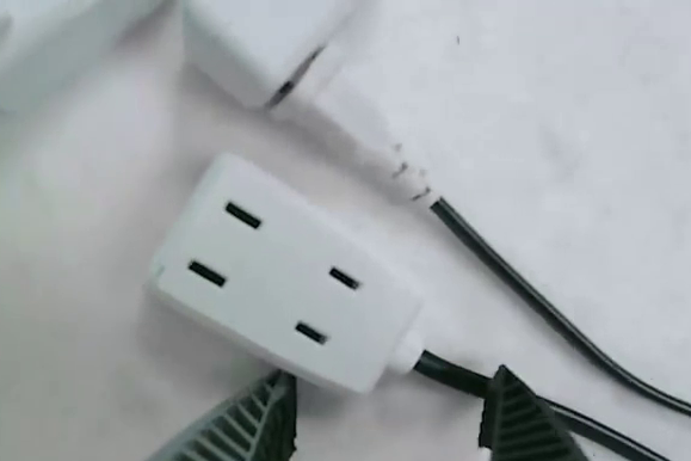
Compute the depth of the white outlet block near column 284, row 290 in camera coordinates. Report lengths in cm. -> Depth: 9.7 centimeters.
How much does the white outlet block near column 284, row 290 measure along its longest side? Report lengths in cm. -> Best guess, 5.5 centimeters.
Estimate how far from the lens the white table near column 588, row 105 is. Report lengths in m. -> It's 0.122 meters away.
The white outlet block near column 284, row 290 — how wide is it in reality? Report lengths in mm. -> Something like 29 millimeters.
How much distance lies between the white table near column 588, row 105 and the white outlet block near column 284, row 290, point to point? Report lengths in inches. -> The distance is about 3.2 inches.
